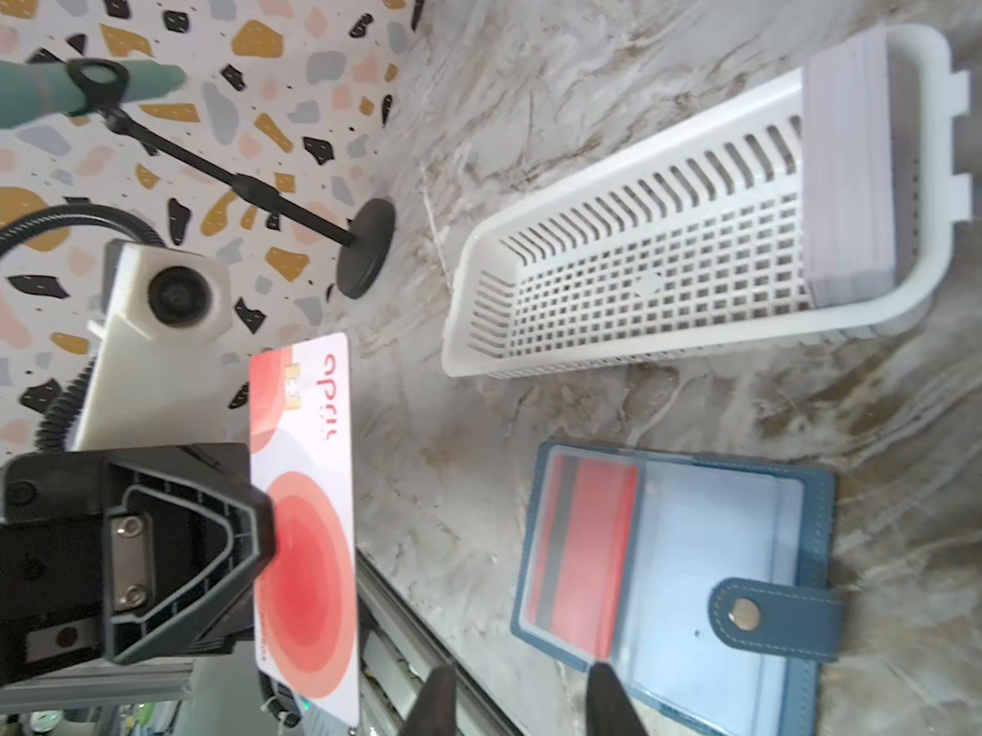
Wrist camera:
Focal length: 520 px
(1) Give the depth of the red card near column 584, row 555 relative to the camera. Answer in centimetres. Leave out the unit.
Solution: 26.2
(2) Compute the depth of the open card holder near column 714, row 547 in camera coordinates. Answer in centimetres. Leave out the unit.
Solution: 21.8
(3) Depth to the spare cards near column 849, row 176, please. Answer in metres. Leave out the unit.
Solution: 0.166
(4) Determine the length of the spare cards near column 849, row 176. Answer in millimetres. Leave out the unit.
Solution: 87
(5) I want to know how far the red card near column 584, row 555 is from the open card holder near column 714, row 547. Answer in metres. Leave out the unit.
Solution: 0.068
